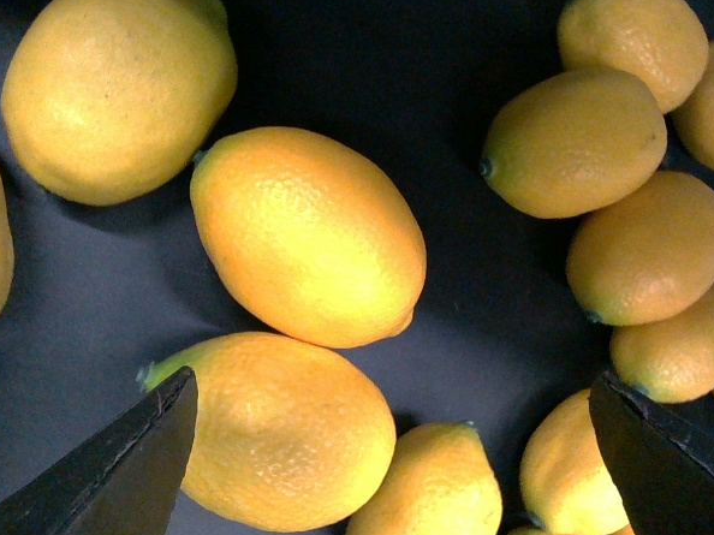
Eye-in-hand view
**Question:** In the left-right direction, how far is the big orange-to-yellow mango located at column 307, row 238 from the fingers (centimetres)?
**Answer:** Looks like 2.1 centimetres left.

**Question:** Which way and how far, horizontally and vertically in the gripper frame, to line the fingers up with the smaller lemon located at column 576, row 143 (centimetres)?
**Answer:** Move 8.0 centimetres right and 2.2 centimetres up.

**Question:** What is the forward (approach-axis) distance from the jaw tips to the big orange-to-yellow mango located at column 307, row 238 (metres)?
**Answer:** 0.049 metres or so.

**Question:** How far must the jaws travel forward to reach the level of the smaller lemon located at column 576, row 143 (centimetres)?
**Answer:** The smaller lemon located at column 576, row 143: 11.5 centimetres.

